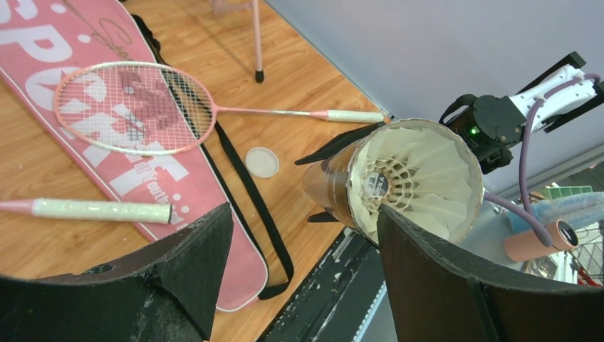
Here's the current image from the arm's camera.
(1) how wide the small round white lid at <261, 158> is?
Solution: 6.5cm
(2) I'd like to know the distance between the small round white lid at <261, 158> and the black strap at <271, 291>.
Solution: 24.9cm
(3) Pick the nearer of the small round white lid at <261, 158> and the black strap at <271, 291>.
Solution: the black strap
